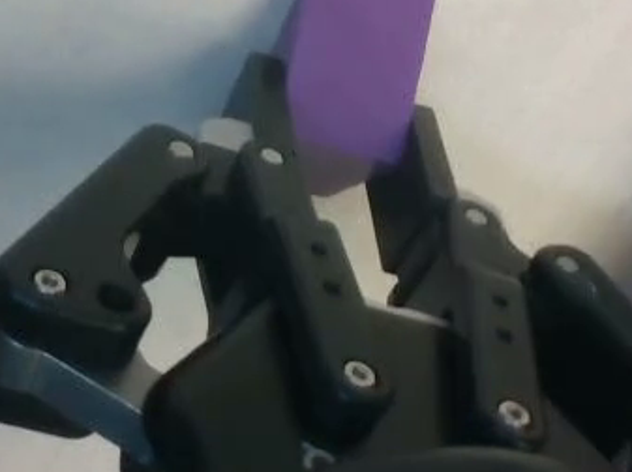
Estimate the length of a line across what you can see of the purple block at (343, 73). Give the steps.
Actual span ≈ 2.9 cm
Edges: (287, 63), (416, 88)
Apparent span = √((416 - 287)² + (88 - 63)²) = 131 px
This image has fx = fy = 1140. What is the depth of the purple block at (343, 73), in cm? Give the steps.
Depth = focal length · actual span / apparent span = 1140 · 2.9 / 131 = 25.2 cm
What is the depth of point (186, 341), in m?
0.314
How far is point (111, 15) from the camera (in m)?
0.251
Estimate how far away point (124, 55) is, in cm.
25.7
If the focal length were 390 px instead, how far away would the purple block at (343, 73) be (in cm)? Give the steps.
Depth = focal length · actual span / apparent span = 390 · 2.9 / 131 = 8.6 cm
